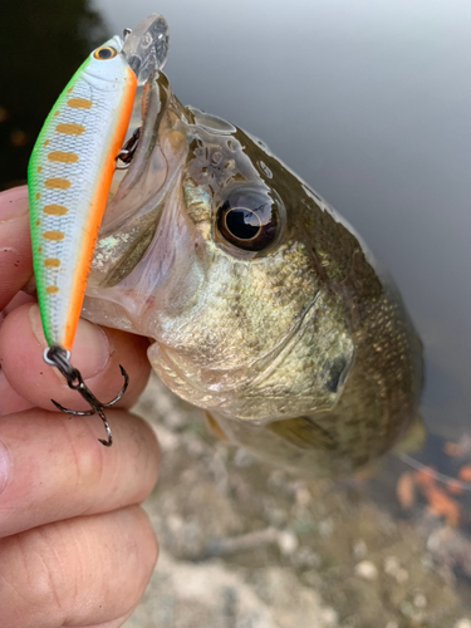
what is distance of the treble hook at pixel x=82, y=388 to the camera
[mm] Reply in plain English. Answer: Along the camera's viewing axis, the treble hook at pixel x=82, y=388 is 81 mm out.
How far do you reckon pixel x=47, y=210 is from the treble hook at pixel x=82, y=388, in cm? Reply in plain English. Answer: The actual distance between pixel x=47, y=210 and the treble hook at pixel x=82, y=388 is close to 3.0 cm.
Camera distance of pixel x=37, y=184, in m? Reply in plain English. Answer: In camera coordinates, pixel x=37, y=184 has a depth of 0.081 m.
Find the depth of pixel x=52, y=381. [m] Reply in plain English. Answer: The camera sees pixel x=52, y=381 at a depth of 0.115 m.
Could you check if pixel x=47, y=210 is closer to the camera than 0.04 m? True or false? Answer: False
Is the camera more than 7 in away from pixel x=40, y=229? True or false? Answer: False
